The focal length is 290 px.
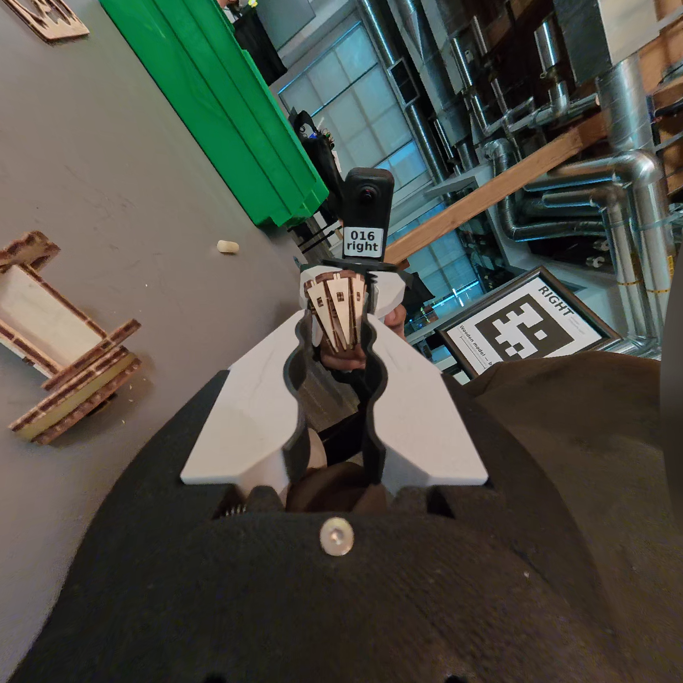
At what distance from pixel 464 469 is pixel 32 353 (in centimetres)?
12.2

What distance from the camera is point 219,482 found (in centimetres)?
6.2

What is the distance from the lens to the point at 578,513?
183mm

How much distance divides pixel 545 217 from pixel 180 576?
4.339 m

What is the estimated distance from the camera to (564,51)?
2069 mm

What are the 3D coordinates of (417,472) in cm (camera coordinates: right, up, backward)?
(1.7, -3.0, -6.5)

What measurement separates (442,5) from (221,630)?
206.17 inches

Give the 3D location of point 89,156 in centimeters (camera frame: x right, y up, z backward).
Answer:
(-15.2, 11.1, -17.3)

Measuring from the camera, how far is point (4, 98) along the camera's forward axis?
5.54 inches

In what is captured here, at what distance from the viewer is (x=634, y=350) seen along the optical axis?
96.52 inches

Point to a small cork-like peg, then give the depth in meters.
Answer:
[228, 247], 0.261 meters

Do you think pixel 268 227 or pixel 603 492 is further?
pixel 268 227

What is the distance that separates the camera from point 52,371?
0.085 metres

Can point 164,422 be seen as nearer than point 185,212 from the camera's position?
Yes

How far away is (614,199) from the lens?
205.5cm

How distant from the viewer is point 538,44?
2.082m

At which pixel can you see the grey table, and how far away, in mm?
[129,185], 193 mm

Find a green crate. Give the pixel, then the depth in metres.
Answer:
(221, 111), 0.331 metres

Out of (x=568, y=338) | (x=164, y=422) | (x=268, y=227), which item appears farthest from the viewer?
(x=568, y=338)

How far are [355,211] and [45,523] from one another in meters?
0.279
